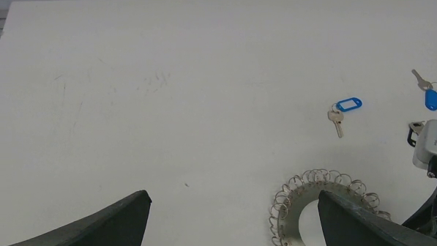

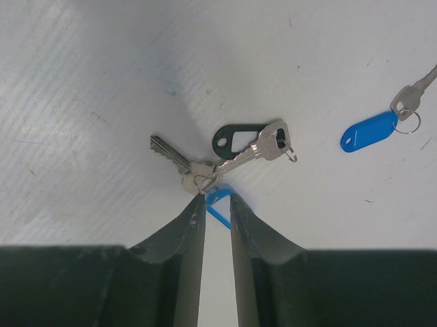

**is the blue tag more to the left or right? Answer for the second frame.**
Right.

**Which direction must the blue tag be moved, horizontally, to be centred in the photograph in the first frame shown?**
Left.

